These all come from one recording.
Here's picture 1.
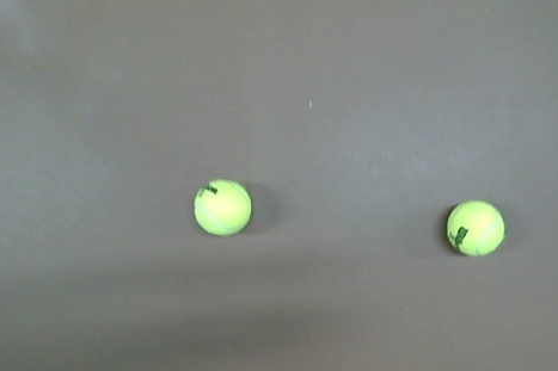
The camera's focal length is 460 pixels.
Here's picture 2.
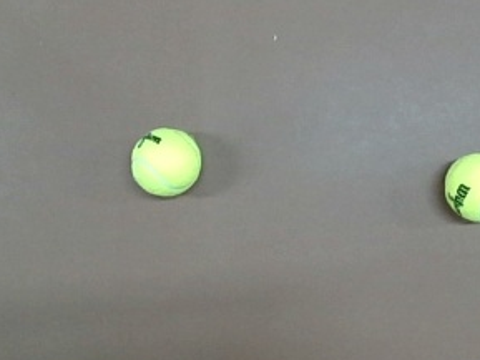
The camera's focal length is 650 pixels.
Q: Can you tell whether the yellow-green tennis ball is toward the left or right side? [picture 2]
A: left
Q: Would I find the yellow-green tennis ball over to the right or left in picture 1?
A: right
